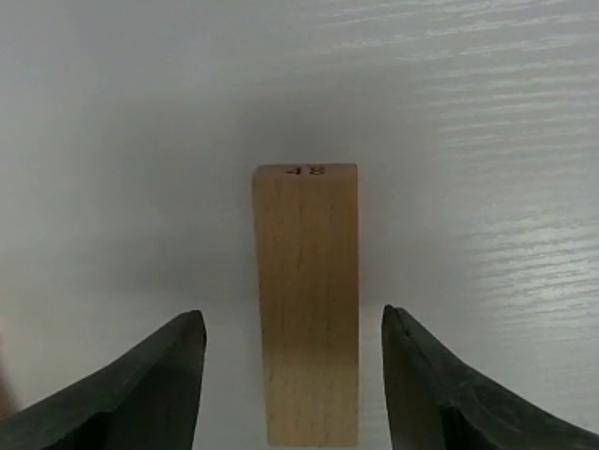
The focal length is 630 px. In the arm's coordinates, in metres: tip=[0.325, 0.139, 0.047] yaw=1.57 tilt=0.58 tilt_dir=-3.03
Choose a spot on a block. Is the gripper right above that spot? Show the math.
Block: at (305, 202)
Going straight down, the gripper lands at: (295, 312)
Offset right in the image: about 0.003 m
Offset up in the image: about 0.028 m
Image right, in the arm's axes = (cos(yaw), sin(yaw)) = (cos(1.57), sin(1.57)) = (0.001, 1.000)
Image up, in the arm's axes = (-sin(yaw), cos(yaw)) = (-1.000, 0.001)
Move = offset right * image right + offset up * image up = 0.003 * (0.001, 1.000) + 0.028 * (-1.000, 0.001) = (-0.028, 0.003) m
Goal = tip + move = (0.325, 0.139) + (-0.028, 0.003) = (0.297, 0.142) m
Length of the move = sqrt((-0.028)^2 + 0.003^2) = 0.028 m
Lined up (within 0.02 m)? 0.028 >= 0.02, so no
